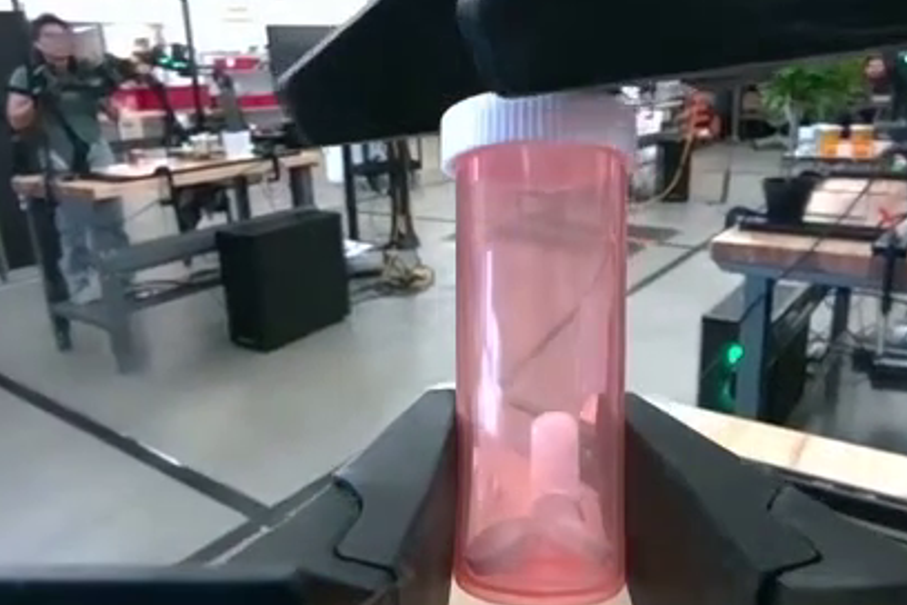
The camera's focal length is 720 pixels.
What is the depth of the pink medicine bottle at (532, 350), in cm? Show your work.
Real size ≈ 2.2 cm
Endpoints: (456, 350), (623, 350)
Size in pixels = 623 - 456 = 167 px
Distance = focal length · real size / size in pixels = 720 · 2.2 / 167 = 9.5 cm
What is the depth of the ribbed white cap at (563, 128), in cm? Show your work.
Real size ≈ 2.7 cm
Endpoints: (440, 136), (635, 124)
Size in pixels = √((635 - 440)² + (136 - 124)²) = 195 px
Distance = focal length · real size / size in pixels = 720 · 2.7 / 195 = 10.0 cm
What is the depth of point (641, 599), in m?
0.088
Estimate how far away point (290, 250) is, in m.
3.379
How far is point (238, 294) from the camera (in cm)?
337.3
